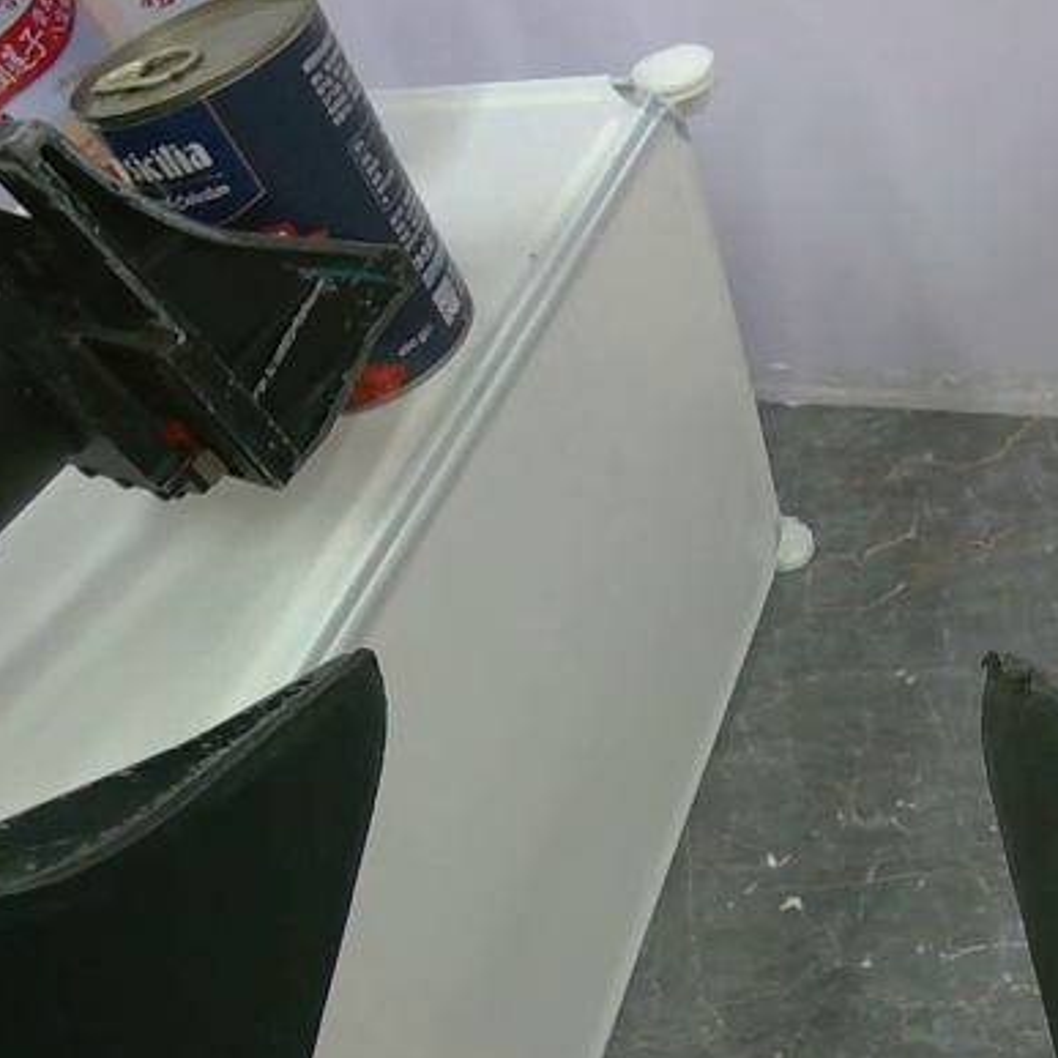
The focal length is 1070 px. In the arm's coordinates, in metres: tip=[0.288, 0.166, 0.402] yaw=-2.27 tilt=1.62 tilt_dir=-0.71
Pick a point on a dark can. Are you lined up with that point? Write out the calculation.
Dark can: pixel (233, 113)
Where the gripper would land, going straight down: below the picture
Gap right in the picture ≈ -0.115 m
Gap up in the picture ≈ 0.185 m
Picture right, in the arm's axes = (cos(yaw), sin(yaw)) = (cos(-2.27), sin(-2.27)) = (-0.644, -0.765)
Picture up, in the arm's axes = (-sin(yaw), cos(yaw)) = (0.765, -0.644)
Move = gap right · picture right + gap up · picture up = -0.115 · (-0.644, -0.765) + 0.185 · (0.765, -0.644) = (0.216, -0.031) m
Goal = tip + move = (0.288, 0.166) + (0.216, -0.031) = (0.504, 0.135) m
Length of the move = √(0.216² + (-0.031)²) = 0.218 m
Lined up (within 0.02 m)? 0.218 ≥ 0.02, so no
